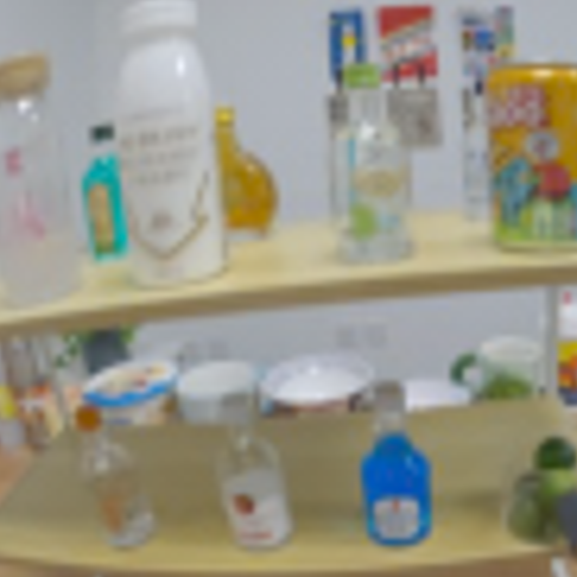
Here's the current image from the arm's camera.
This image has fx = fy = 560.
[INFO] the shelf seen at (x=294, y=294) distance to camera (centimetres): 25.1
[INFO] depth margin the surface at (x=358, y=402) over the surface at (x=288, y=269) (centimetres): 42.1
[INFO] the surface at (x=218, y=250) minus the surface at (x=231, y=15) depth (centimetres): -166.0
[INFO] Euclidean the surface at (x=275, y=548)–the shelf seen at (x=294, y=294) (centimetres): 17.0
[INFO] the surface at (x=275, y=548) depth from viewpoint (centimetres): 31.6
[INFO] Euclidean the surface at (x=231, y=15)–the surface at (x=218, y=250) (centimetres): 196.5
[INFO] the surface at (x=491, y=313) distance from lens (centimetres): 207.1
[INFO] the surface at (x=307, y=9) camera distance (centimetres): 190.1
